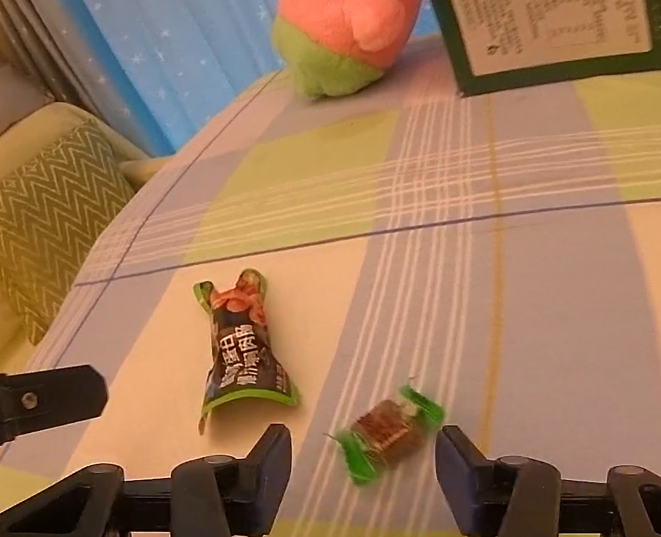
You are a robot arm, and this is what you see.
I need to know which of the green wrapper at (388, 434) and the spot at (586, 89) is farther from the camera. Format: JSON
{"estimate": "spot at (586, 89)"}
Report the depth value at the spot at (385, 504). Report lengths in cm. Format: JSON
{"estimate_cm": 17.9}
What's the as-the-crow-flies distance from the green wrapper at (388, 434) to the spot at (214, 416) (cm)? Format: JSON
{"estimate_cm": 9.8}
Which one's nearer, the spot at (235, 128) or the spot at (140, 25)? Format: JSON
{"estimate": "spot at (235, 128)"}
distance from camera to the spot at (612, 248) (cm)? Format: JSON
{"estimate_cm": 22.9}
